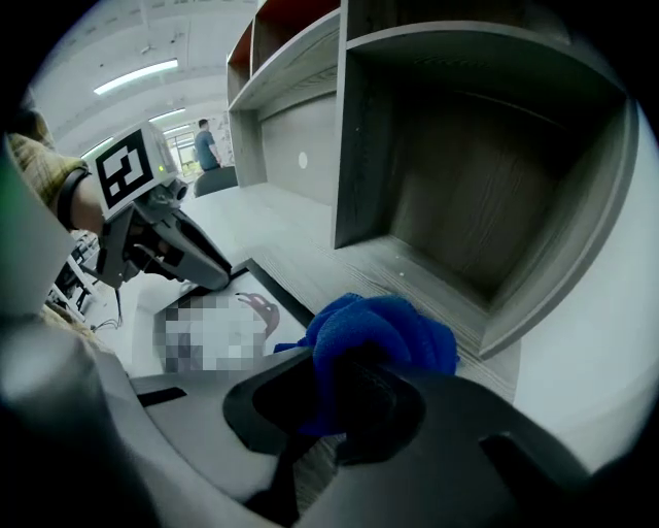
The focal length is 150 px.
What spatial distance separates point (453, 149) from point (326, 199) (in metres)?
0.32

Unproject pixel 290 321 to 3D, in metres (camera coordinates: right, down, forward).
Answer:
(-0.040, 0.056, 0.151)

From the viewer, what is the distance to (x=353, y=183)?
0.649 ft

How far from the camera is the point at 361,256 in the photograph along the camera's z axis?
238mm

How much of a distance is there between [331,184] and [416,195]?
0.23 metres

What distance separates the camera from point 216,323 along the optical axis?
14.0 cm

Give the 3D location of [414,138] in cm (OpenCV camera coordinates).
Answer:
(13.3, -20.0, 18.4)

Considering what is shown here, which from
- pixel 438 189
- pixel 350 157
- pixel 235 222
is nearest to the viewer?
pixel 350 157

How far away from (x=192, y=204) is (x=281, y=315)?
67.5cm

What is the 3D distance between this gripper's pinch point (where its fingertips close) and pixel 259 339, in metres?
0.07

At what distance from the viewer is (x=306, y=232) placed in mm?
289

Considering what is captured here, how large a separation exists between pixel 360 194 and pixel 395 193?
0.281 ft

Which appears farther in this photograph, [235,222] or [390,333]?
[235,222]

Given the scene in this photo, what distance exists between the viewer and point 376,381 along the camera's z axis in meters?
0.06

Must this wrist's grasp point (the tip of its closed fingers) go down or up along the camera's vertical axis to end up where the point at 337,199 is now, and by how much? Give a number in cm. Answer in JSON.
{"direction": "up", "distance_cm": 14.2}

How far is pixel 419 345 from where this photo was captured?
0.09m

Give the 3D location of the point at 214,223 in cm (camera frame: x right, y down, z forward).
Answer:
(-28.9, -10.8, 33.1)

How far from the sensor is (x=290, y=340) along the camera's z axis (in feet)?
0.45

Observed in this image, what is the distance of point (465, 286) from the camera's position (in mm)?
191

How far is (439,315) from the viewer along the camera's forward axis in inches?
6.26

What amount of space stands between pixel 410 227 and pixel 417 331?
0.740 ft

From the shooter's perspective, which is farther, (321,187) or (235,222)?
(321,187)

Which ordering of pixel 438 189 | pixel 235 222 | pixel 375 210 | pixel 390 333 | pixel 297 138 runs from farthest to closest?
1. pixel 297 138
2. pixel 235 222
3. pixel 375 210
4. pixel 438 189
5. pixel 390 333

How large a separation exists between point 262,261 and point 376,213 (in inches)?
8.44

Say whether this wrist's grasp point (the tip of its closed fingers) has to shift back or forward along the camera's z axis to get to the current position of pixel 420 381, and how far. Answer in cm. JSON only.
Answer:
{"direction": "back", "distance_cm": 5.8}

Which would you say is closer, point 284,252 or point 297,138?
point 284,252

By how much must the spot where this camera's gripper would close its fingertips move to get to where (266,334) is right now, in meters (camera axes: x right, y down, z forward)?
(-0.055, 0.014, 0.032)
